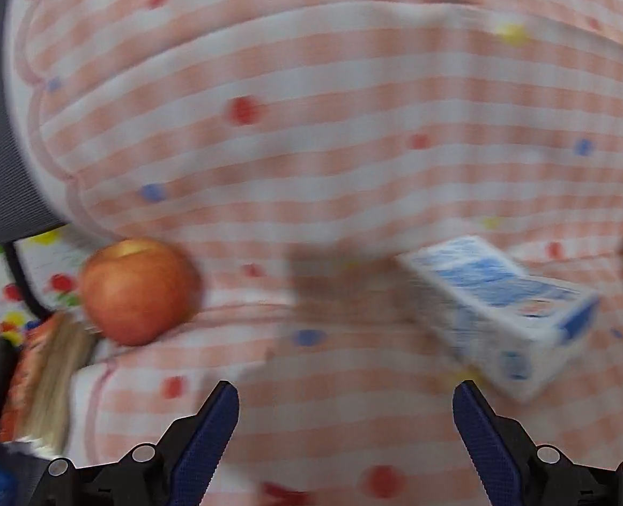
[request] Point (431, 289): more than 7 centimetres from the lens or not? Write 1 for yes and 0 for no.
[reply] 1
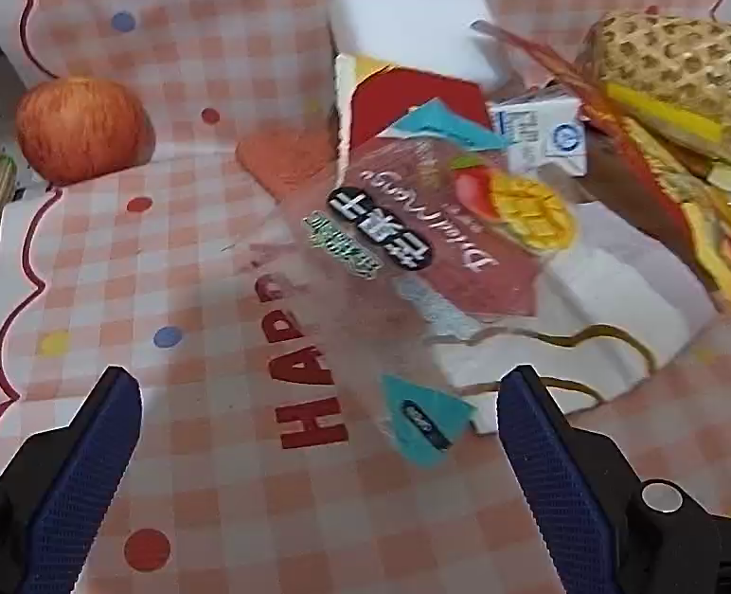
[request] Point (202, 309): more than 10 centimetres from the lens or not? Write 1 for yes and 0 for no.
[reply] 1
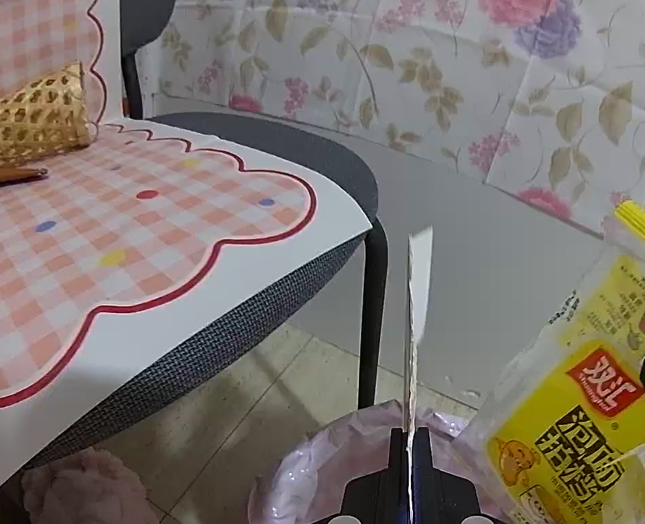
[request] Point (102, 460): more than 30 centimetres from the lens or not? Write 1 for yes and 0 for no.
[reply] 1
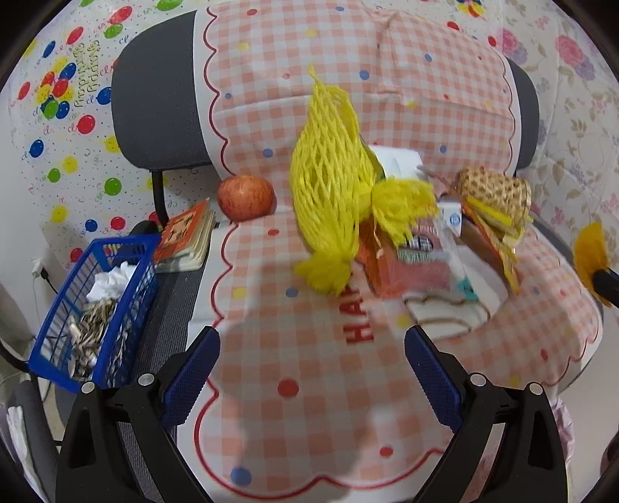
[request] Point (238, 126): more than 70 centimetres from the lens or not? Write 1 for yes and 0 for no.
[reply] 0
